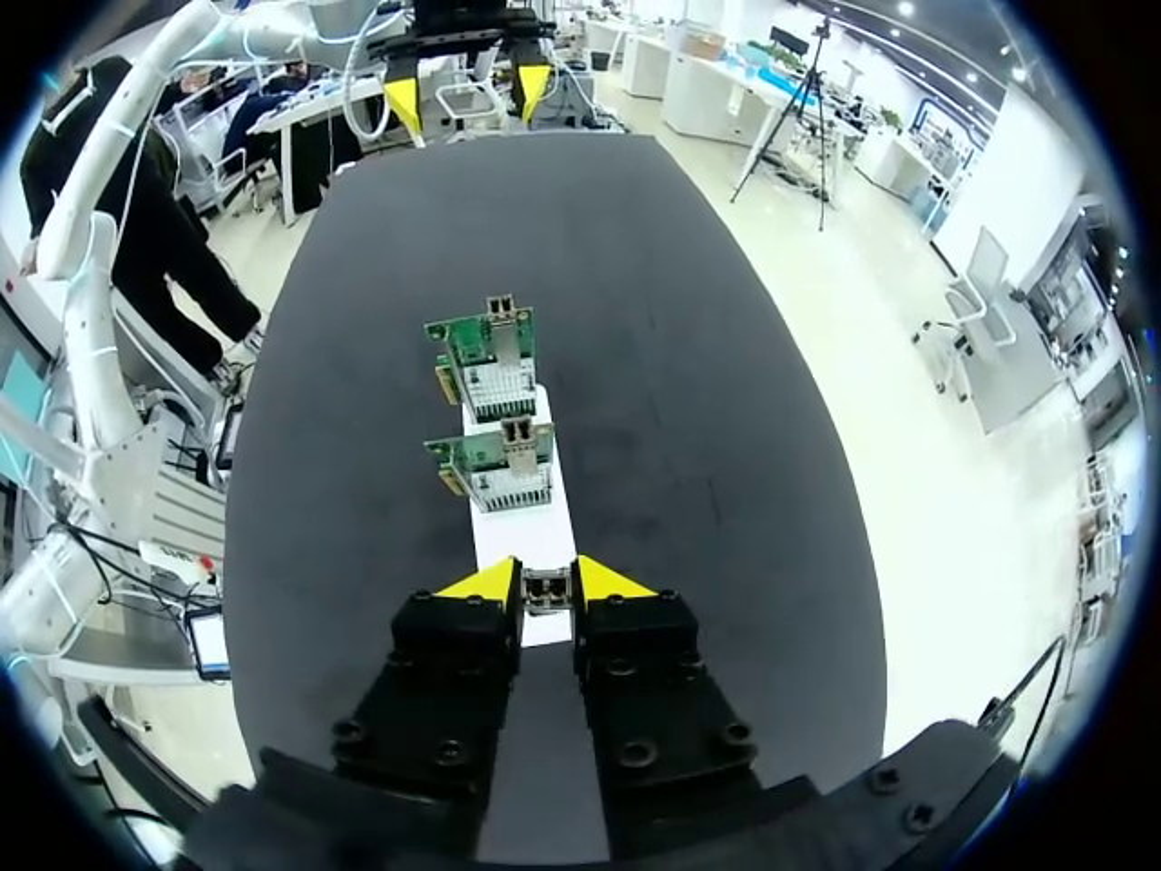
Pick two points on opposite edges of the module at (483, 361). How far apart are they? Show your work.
True size ≈ 6.8 cm
Edges: (435, 371), (533, 351)
Size in the image = √((533 − 435)² + (371 − 351)²) = 100 px
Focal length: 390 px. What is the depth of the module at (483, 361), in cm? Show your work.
Depth = focal length × true size ÷ size in the image = 390 × 6.8 ÷ 100 = 26.5 cm
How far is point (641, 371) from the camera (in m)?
0.375
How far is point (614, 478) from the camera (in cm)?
32.6
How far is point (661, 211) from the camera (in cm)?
50.3
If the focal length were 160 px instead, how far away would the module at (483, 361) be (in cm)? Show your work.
Depth = focal length × true size ÷ size in the image = 160 × 6.8 ÷ 100 = 10.9 cm
